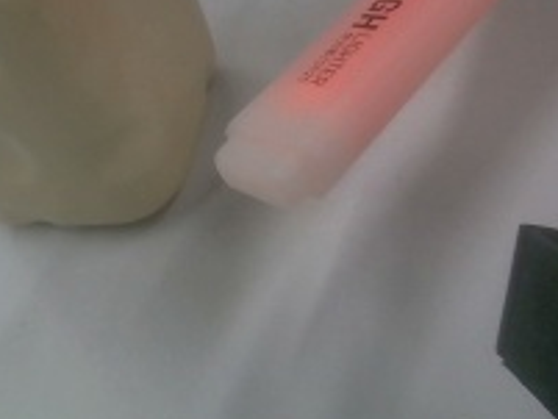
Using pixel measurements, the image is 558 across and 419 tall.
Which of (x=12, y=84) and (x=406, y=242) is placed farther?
(x=406, y=242)

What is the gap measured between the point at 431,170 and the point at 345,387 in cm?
6.4

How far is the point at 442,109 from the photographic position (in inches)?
7.20

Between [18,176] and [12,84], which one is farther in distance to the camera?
[18,176]

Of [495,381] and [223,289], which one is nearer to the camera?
[495,381]

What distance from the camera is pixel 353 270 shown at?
0.160 meters

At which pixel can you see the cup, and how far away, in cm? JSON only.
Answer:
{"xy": [4, 34], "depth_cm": 11.5}

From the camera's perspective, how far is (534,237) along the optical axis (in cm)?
9.4

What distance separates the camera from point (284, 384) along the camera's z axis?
0.146 m

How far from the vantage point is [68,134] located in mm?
141

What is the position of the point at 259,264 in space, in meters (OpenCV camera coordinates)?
(-0.006, 0.015, 0.166)

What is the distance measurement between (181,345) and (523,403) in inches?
3.11

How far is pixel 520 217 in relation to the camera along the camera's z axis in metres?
0.158

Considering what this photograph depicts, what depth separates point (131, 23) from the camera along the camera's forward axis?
0.477ft

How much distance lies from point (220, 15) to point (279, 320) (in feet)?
0.432

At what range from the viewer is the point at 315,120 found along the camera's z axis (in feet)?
0.383

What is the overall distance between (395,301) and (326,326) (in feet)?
0.058

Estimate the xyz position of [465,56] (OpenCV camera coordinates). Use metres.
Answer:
(0.054, -0.046, 0.192)
